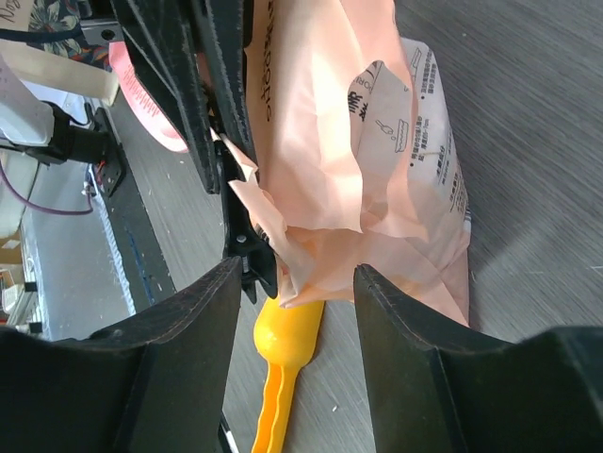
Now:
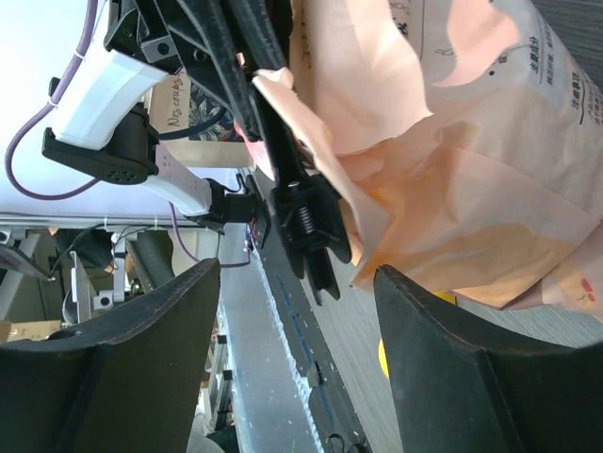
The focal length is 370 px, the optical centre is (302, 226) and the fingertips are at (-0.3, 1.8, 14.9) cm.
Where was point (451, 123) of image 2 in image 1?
[376, 194]
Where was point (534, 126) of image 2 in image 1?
[428, 215]
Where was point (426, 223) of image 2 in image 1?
[340, 261]
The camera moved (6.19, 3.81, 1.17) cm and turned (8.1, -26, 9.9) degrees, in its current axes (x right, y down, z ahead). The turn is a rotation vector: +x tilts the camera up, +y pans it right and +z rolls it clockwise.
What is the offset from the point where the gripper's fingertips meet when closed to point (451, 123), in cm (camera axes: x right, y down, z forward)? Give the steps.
Match in image 1: (376, 194)
Lens distortion: small
With the camera's turn undone = (376, 194) rotated by (-8.1, 26, -9.9) degrees = (578, 214)
Disparity in x = 578 - 451 = 127 px
Pixels from centre = 578 - 302 = 276 px
Depth = (focal length × move right - pixels from centre × move ahead) / disparity = (370 × 6.19 - 276 × 1.17) / 127 = (2290.3 - 322.92) / 127 = 1967.38 / 127 = 15.5 cm
Right of the camera = (x - centre x) × depth / focal length = (451 - 302) × 15.5 / 370 = 6.2 cm
Down from the camera = (y - centre y) × depth / focal length = (123 - 226) × 15.5 / 370 = -4.3 cm
Offset = (right, down, depth) - fingertips = (6.2, -4.3, 15.5) - (-0.3, 1.8, 14.9) = (6.5, -6.1, 0.6) cm
Is that point where the fingertips would close? no
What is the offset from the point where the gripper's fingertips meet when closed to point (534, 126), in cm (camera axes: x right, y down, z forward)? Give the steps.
Match in image 1: (428, 215)
Lens distortion: small
With the camera's turn undone = (428, 215) rotated by (-8.1, 26, -9.9) degrees = (669, 226)
Disparity in x = 669 - 534 = 135 px
Pixels from centre = 669 - 302 = 367 px
Depth = (focal length × move right - pixels from centre × move ahead) / disparity = (370 × 6.19 - 367 × 1.17) / 135 = (2290.3 - 429.39) / 135 = 1860.91 / 135 = 13.8 cm
Right of the camera ≈ 8.8 cm
Down from the camera ≈ -3.7 cm
Offset = (right, down, depth) - fingertips = (8.8, -3.7, 13.8) - (-0.3, 1.8, 14.9) = (9.1, -5.5, -1.1) cm
Is that point where the fingertips would close? no
